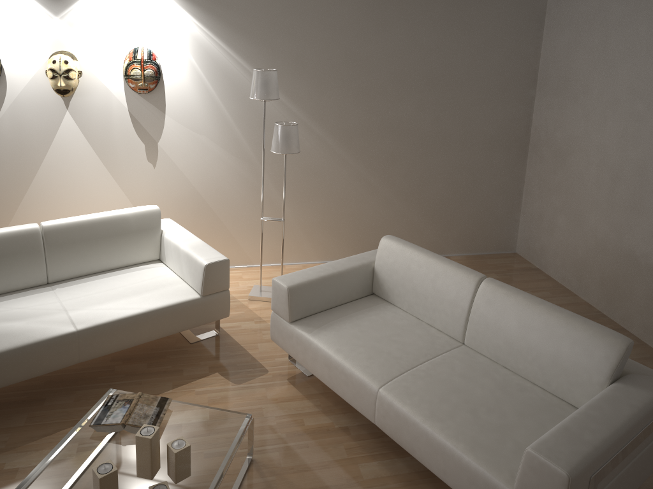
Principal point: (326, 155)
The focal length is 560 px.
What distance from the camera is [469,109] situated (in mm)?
4779

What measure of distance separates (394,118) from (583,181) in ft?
5.05

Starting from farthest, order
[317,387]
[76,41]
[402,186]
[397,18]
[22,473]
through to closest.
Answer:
[402,186], [397,18], [76,41], [317,387], [22,473]

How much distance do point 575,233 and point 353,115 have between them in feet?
6.51

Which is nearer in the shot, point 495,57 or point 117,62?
point 117,62

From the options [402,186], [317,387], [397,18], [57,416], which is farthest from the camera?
[402,186]

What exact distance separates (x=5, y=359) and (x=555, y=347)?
2561 millimetres

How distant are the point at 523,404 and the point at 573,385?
23cm

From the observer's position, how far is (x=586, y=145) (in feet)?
14.0

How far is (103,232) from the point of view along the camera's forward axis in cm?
350

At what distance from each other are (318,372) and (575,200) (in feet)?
8.66

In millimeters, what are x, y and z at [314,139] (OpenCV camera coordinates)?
(-101, -131, 4517)

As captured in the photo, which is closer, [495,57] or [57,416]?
[57,416]

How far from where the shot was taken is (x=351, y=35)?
14.4 ft

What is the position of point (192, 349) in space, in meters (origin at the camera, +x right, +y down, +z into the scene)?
(-0.82, 1.19, 3.41)

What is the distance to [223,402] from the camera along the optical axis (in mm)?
2942

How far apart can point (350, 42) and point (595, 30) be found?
72.3 inches

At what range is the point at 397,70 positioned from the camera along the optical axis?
455 cm

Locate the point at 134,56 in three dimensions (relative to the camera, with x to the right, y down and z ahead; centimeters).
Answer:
(-138, -71, 402)

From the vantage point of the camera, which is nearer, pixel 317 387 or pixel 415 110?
pixel 317 387

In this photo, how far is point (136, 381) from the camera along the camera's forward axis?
3.08 meters

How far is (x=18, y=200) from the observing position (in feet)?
13.5

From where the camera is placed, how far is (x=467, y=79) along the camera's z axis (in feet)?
15.5
